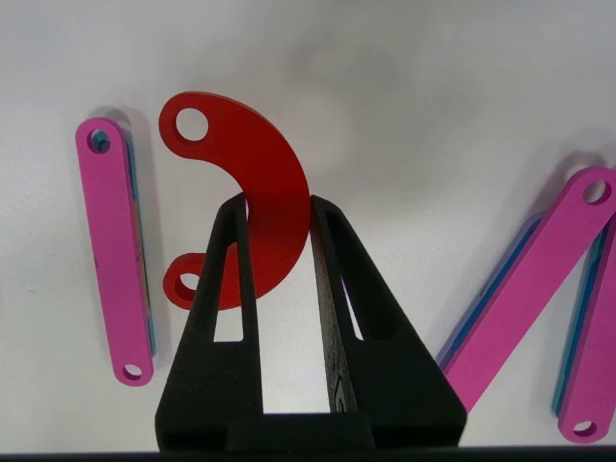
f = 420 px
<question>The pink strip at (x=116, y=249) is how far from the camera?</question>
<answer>The depth is 180 mm.</answer>
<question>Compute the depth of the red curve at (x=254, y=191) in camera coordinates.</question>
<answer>The depth is 123 mm.</answer>
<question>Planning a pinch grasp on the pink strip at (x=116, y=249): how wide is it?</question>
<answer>It's about 22 mm across.</answer>
